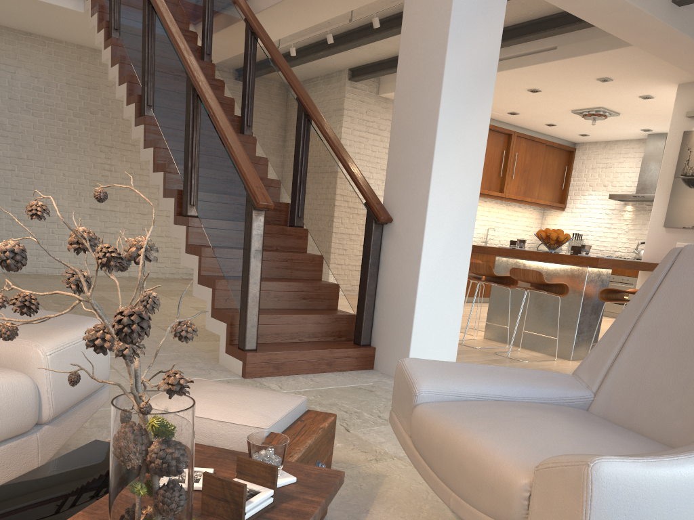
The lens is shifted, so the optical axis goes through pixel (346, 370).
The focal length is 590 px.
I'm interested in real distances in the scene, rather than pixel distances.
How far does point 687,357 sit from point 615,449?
0.44 metres

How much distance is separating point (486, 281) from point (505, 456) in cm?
414

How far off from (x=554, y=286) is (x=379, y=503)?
3.68 metres

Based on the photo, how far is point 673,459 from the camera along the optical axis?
1266 millimetres

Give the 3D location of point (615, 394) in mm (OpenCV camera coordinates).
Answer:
(891, 81, 1959)

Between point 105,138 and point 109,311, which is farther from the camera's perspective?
point 105,138

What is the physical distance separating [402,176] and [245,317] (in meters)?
1.37

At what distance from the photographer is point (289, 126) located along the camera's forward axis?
4789mm

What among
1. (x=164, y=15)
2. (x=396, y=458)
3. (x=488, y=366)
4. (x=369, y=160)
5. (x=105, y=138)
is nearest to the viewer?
(x=488, y=366)

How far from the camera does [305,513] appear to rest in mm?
1154

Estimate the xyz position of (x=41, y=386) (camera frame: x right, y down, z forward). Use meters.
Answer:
(-1.00, 0.05, 1.93)

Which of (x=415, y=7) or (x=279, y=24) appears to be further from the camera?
(x=279, y=24)

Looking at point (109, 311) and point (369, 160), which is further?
point (369, 160)

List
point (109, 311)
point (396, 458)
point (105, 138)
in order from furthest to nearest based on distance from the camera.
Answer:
point (105, 138) > point (109, 311) > point (396, 458)

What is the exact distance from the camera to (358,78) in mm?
7804

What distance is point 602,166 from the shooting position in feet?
32.7

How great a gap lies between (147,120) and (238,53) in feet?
4.13

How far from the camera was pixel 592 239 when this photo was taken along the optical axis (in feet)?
33.5

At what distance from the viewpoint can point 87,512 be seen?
1075 millimetres

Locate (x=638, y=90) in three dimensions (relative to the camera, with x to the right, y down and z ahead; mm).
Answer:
(3327, -3199, 6753)

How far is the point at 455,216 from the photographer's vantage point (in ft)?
12.5

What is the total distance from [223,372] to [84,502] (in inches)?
97.2

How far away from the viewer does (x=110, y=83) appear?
767 centimetres
